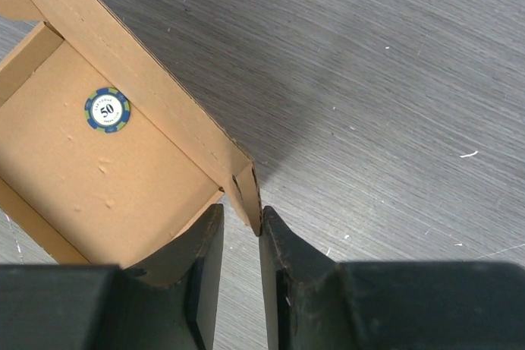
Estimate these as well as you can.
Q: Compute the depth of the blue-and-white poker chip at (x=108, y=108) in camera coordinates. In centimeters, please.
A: Roughly 28.8 centimeters from the viewpoint.
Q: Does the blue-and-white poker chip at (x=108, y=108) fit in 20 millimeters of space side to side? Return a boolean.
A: False
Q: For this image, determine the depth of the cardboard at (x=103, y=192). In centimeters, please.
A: Its depth is about 29.4 centimeters.
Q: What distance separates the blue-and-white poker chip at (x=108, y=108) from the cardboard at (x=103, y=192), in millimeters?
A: Looks like 74 millimeters.
